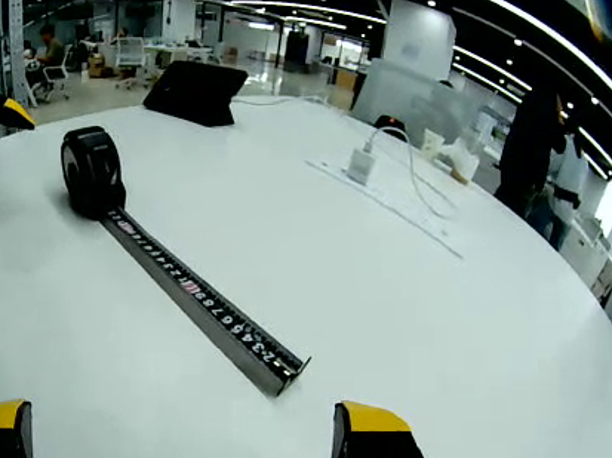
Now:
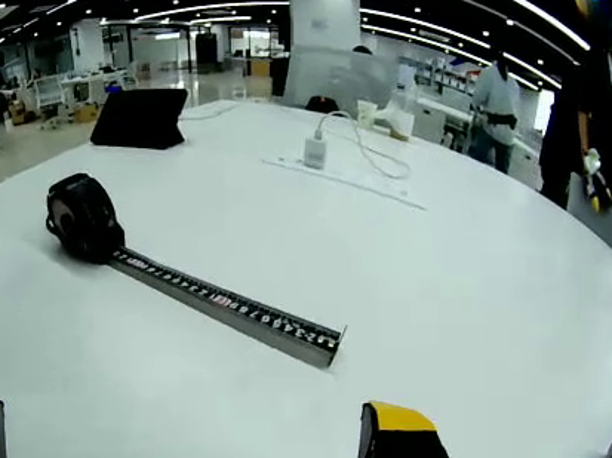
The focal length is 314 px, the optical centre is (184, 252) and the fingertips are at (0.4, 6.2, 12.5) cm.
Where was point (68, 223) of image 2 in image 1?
[74, 172]
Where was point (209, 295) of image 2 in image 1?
[180, 278]
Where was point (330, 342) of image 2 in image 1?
[287, 370]
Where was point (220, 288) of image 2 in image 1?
[194, 273]
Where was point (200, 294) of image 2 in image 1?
[172, 274]
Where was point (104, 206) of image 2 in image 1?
[106, 162]
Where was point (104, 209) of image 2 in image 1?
[105, 165]
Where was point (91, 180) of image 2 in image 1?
[104, 134]
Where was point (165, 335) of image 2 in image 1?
[121, 305]
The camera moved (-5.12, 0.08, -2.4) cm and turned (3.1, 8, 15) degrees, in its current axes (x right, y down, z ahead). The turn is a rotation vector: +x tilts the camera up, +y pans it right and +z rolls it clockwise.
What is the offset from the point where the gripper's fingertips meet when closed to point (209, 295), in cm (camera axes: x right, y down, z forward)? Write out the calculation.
Same point in image 1: (180, 278)
Lens distortion: small
Without the rotation = (180, 278) rotated by (-3.1, -8, -15) degrees = (145, 301)
Disparity in x = 145 - 209 = -64 px
Pixels from centre = 145 - 184 = -39 px
Depth = (focal length × move right - pixels from centre × move ahead) / disparity = (314 × (-5.12) - (-39) × (-2.4)) / (-64) = (-1607.68 - 93.6) / (-64) = -1701.28 / (-64) = 26.6 cm
Right of the camera = (x - centre x) × depth / focal length = (209 - 184) × 26.6 / 314 = 2.1 cm
Down from the camera = (y - centre y) × depth / focal length = (295 - 252) × 26.6 / 314 = 3.6 cm
From the fingertips = (right, down, depth) - fingertips = (2.1, 3.6, 26.6) - (0.4, 6.2, 12.5) = (1.7, -2.6, 14.1) cm
Would closing now pinch that exact spot? no
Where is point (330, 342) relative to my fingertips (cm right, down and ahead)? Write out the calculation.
Same point in image 1: (287, 370)
Lens distortion: too large to triangulate
Depth by eye ≈ 20.9 cm
Right of the camera ≈ 10.9 cm
Down from the camera ≈ 6.7 cm
From the fingertips = (right, down, depth) - fingertips = (10.9, 6.7, 20.9) - (0.4, 6.2, 12.5) = (10.5, 0.5, 8.4) cm
Would closing now pinch that exact spot? no
